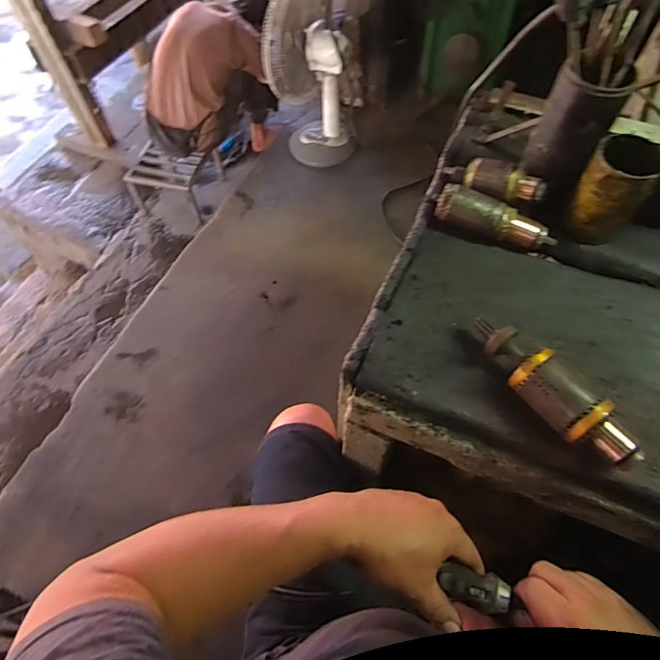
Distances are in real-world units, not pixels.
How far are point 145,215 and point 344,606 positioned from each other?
208.1 cm

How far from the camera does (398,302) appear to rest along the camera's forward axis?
0.563m

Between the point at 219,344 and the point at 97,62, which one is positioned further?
the point at 97,62

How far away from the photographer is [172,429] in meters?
1.325

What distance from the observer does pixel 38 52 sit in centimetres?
199.0

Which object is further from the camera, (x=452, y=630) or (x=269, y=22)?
(x=269, y=22)

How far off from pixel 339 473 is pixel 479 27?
75.70 inches

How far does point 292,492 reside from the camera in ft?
2.249

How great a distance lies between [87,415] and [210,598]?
3.956 feet

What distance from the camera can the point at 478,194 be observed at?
23.45 inches

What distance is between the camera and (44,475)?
4.155 feet

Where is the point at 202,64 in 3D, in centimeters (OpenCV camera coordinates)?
(-52.0, -108.5, 183.3)

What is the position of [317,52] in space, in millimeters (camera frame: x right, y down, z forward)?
(-47, -1033, 1673)

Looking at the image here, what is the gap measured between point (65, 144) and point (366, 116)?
160.6cm

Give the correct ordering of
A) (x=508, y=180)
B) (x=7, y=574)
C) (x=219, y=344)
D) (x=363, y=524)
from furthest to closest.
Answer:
(x=219, y=344), (x=7, y=574), (x=508, y=180), (x=363, y=524)

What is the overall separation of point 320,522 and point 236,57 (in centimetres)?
202.4

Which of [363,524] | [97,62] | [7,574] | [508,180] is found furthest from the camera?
[97,62]

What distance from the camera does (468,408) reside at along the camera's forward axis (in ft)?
1.644

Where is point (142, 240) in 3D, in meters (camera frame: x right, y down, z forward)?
(-0.879, -0.420, 2.106)

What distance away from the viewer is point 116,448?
1307 mm

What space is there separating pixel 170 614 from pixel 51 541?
1059 millimetres

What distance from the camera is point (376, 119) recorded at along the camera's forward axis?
2.143 metres

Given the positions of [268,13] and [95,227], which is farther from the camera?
[95,227]
